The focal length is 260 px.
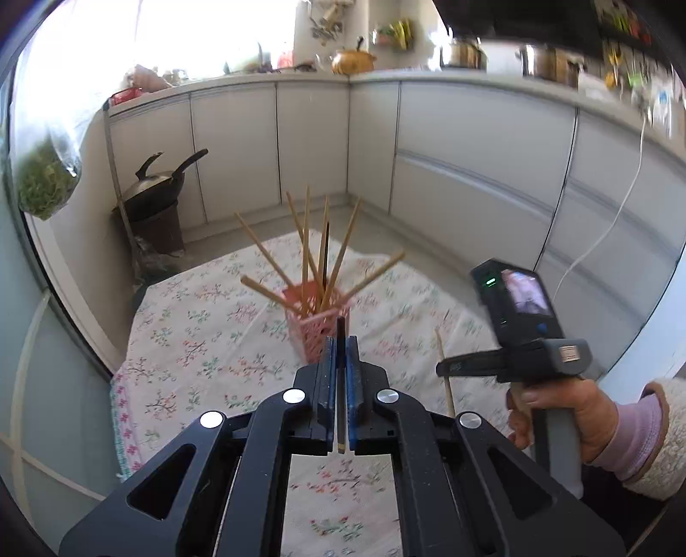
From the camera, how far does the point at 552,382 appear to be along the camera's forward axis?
121 millimetres

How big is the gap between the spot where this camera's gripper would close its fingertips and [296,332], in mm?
205

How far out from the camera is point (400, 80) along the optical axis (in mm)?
847

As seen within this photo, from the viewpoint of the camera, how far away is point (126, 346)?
62.8 centimetres

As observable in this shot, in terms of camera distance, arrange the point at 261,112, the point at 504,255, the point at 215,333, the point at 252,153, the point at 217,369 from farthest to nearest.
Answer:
the point at 252,153 > the point at 261,112 > the point at 504,255 > the point at 215,333 > the point at 217,369

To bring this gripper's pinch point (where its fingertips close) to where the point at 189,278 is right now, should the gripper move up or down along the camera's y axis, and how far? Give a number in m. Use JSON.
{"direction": "up", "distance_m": 0.039}

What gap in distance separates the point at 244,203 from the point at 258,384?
3.593ft

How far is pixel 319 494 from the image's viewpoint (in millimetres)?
217

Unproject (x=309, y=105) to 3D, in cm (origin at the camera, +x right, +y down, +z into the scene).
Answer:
(-16.6, -86.0, 108.9)

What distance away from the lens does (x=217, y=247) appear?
1131mm

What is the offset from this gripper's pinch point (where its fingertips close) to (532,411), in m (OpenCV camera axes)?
(0.142, 0.064, 0.011)

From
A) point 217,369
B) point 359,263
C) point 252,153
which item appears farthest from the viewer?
point 252,153

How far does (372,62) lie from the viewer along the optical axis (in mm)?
1027

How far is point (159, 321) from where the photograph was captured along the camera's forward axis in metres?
0.403

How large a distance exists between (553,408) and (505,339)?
68mm

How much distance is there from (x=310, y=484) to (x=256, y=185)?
1.257 m

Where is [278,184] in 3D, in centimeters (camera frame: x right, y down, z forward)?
(-32.8, -48.7, 126.2)

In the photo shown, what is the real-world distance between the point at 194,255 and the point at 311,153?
766mm

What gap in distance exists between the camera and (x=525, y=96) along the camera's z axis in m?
0.480

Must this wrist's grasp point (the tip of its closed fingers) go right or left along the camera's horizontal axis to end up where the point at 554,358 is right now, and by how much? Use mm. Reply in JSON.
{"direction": "right", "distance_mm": 131}

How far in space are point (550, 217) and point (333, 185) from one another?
1.135 metres

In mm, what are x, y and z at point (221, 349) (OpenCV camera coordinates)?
(-191, 109, 374)

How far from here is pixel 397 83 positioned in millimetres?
870

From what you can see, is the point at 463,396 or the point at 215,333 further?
the point at 215,333

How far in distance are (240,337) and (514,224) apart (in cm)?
81.4

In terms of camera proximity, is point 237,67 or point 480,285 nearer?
point 480,285

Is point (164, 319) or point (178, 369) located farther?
point (164, 319)
